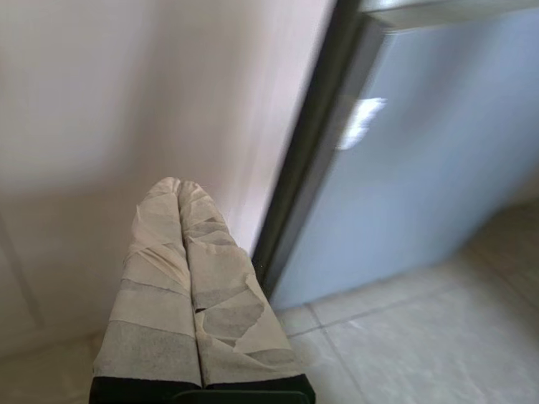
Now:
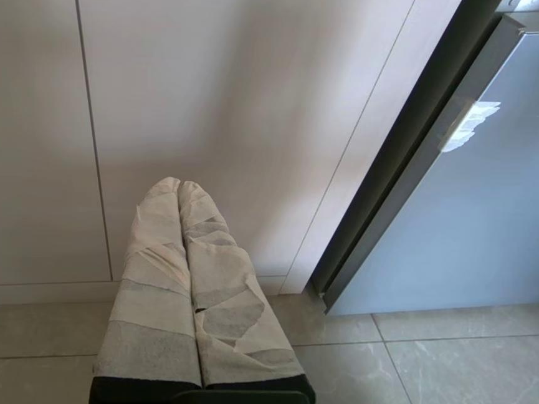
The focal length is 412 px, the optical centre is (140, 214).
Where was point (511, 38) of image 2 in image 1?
[377, 38]
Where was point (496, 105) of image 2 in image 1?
[383, 100]
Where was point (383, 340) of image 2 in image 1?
[320, 326]
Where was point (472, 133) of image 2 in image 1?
[366, 129]
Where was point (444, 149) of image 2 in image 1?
[345, 147]
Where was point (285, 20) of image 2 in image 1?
[163, 43]
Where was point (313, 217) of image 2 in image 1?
[234, 225]
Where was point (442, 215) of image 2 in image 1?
[351, 205]
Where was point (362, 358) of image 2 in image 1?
[305, 348]
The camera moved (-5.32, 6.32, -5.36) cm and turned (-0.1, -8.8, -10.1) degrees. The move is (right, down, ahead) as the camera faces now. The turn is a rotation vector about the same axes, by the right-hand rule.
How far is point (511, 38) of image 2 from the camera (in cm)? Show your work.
In image 1: (377, 38)
Lens distortion: small
With the camera's turn undone = (377, 38) rotated by (0.1, 8.8, 10.1) degrees = (502, 72)
Disparity in y = 72 - 38 = 34 px
Pixels from centre = 72 - 214 = -142 px
Depth = (focal length × move down - pixels from centre × move ahead) / disparity = (412 × 6.32 - (-142) × (-5.36)) / 34 = (2603.84 - 761.12) / 34 = 1842.72 / 34 = 54.2 cm
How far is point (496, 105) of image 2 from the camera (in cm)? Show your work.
In image 1: (383, 100)
Lens distortion: small
With the camera's turn undone = (383, 100) rotated by (0.1, 8.8, 10.1) degrees = (497, 141)
Disparity in y = 141 - 105 = 36 px
Pixels from centre = 141 - 214 = -73 px
Depth = (focal length × move down - pixels from centre × move ahead) / disparity = (412 × 6.32 - (-73) × (-5.36)) / 36 = (2603.84 - 391.28) / 36 = 2212.56 / 36 = 61.5 cm
